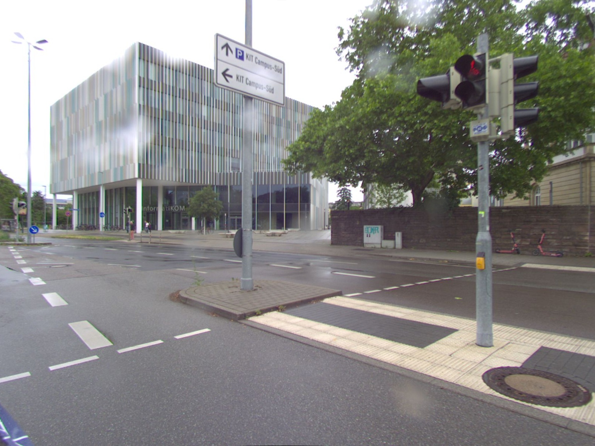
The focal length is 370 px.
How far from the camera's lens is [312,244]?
1104 inches

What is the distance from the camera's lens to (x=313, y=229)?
225ft

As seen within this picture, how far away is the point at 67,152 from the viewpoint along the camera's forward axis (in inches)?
2971

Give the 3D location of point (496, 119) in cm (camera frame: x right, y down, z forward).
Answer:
(217, -110, 413)

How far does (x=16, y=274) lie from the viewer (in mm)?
10556

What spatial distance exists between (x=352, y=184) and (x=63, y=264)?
71.3 ft

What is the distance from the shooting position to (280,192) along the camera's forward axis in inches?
2511

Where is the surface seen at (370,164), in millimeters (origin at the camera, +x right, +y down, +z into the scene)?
(3751, -2933, 19383)

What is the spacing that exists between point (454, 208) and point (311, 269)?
38.0 feet

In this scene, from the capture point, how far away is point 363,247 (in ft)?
77.9

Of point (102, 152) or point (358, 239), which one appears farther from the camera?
point (102, 152)

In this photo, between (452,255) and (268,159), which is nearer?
(452,255)

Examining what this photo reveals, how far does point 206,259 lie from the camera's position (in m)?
16.3

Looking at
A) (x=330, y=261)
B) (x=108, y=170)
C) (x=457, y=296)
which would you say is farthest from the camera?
(x=108, y=170)

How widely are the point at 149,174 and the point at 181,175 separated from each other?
5694 millimetres

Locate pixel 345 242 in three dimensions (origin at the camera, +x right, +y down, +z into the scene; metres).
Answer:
(3.14, 1.27, 24.58)

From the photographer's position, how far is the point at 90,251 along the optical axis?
20.8 meters

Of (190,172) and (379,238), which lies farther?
(190,172)

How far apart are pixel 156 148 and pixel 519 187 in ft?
163

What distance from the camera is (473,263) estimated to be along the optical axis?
628 inches

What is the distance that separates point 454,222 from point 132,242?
95.1ft

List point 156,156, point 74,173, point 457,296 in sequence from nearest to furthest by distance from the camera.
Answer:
point 457,296
point 156,156
point 74,173

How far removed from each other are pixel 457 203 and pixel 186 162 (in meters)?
49.3
